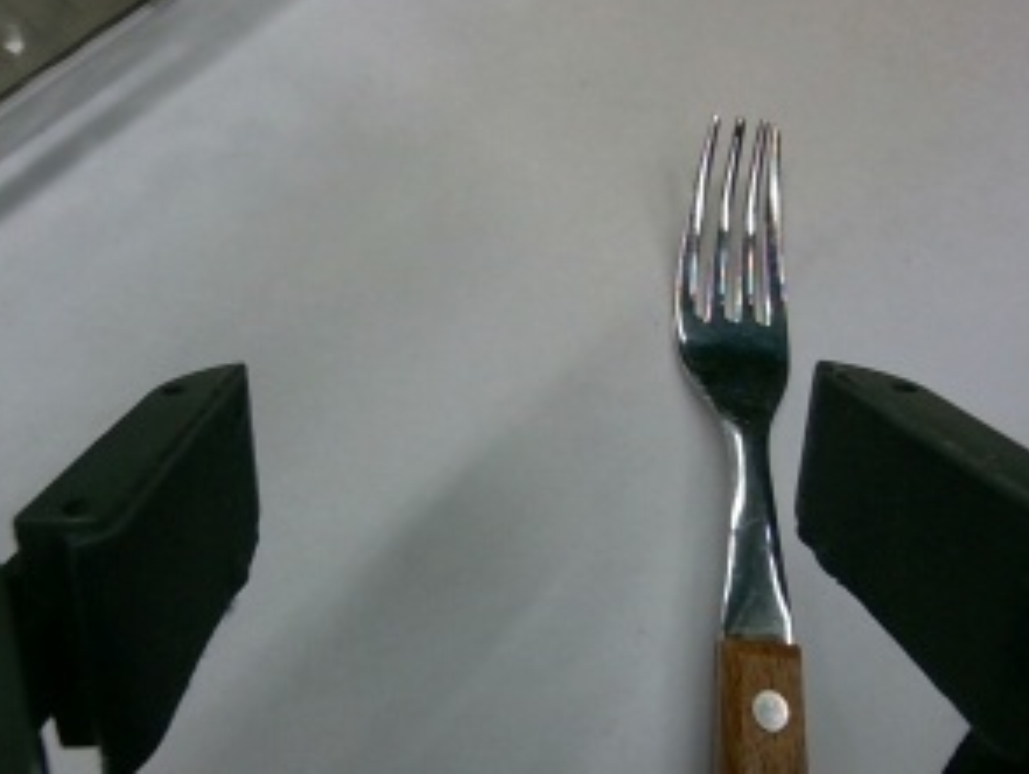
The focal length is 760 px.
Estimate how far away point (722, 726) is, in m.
0.125
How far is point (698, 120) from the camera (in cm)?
18.4
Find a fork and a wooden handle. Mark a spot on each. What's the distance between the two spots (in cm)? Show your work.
Fork: at (729, 295), depth ≈ 16.5 cm
Wooden handle: at (761, 667), depth ≈ 12.7 cm
Difference in the image plane ≈ 6.6 cm
Depth difference = 16.5 − 12.7 = 3.8 cm
Straight-line distance = √(difference in the image plane² + depth difference²) = √(6.6² + 3.8²) = 7.6 cm
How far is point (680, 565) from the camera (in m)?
0.143
